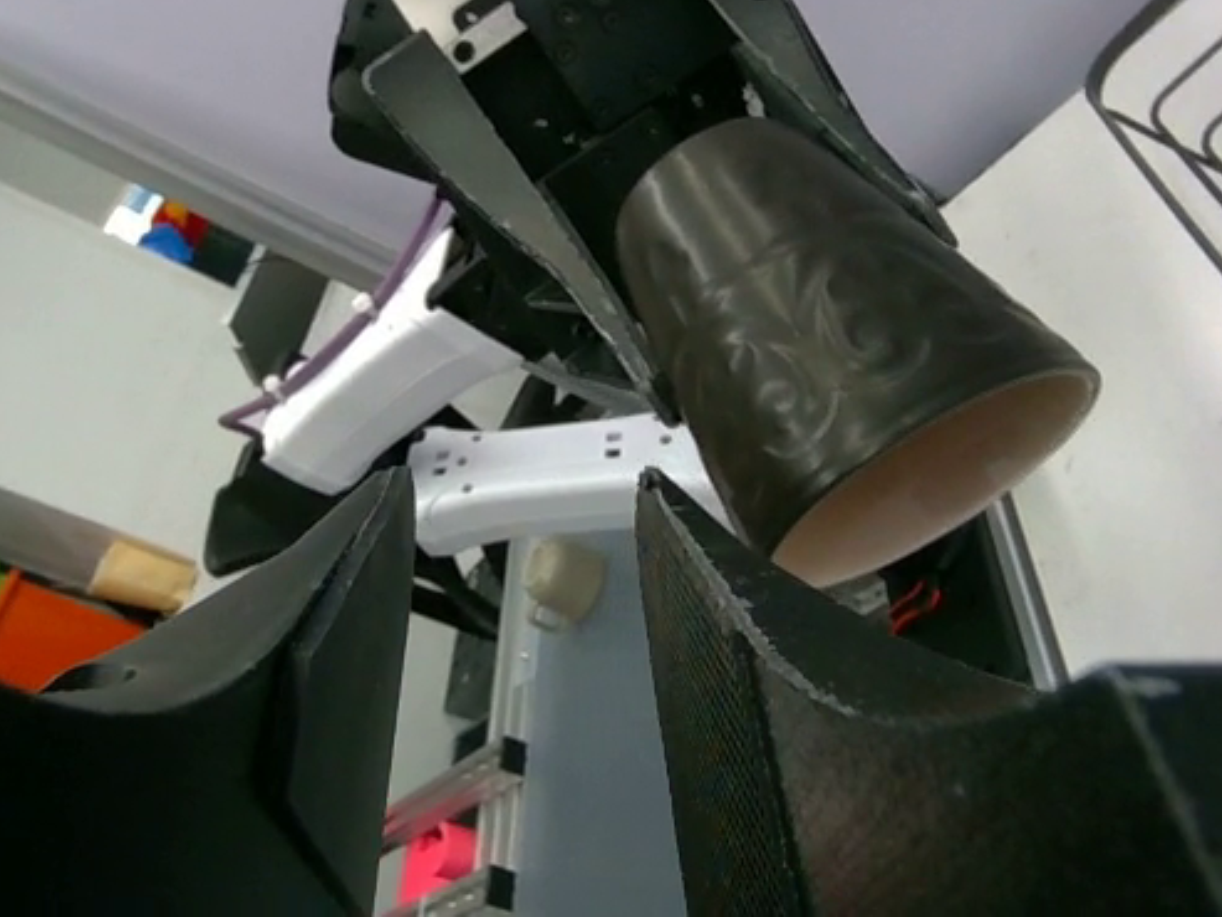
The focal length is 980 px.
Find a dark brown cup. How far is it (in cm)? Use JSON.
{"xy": [866, 390], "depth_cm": 15.0}
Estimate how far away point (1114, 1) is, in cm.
61.6
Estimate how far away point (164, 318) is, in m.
2.623
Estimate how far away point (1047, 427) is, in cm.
17.9
